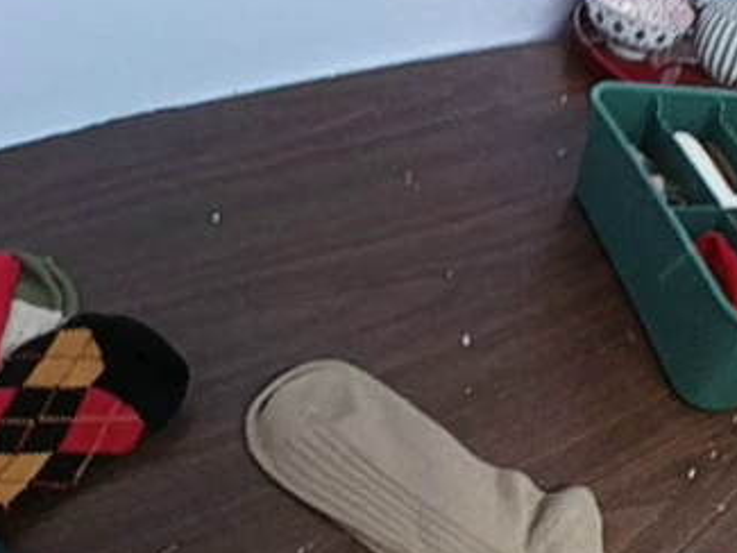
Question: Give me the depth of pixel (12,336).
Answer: 14.9 in

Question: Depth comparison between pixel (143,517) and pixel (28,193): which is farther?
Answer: Pixel (28,193)

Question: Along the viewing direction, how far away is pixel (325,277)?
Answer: 18.3 in

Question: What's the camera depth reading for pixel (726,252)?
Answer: 16.5 in

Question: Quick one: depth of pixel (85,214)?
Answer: 18.7 in

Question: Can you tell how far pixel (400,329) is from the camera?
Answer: 17.3 in

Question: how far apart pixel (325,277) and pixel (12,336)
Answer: 7.4 in

